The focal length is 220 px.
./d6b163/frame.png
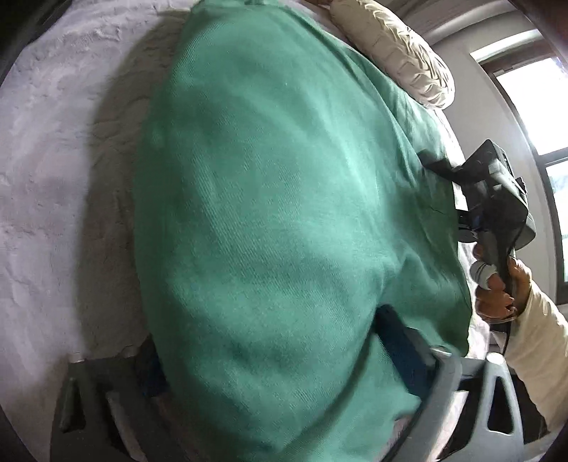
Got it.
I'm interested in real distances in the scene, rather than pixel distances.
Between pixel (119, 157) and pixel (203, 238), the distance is 7 centimeters.
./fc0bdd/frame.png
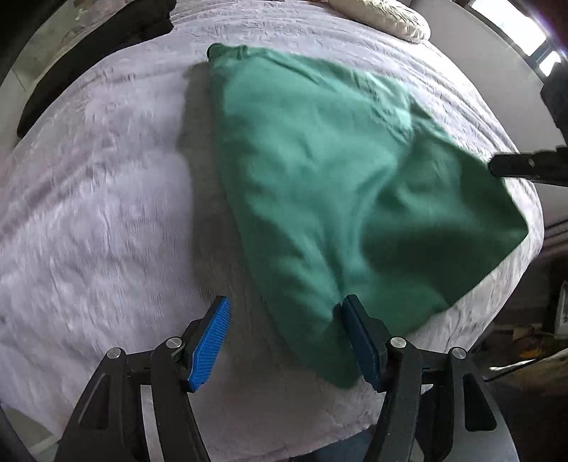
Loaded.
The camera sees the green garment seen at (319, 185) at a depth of 13 centimeters.
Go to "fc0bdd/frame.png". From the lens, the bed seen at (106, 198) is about 14 centimeters away.
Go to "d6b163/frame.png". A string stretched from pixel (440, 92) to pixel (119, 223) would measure 54 centimeters.
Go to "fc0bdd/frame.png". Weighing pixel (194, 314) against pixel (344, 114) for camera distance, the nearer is pixel (194, 314).
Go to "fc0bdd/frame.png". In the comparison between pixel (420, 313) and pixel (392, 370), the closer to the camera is pixel (392, 370).
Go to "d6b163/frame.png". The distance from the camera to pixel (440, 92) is 29 centimeters.
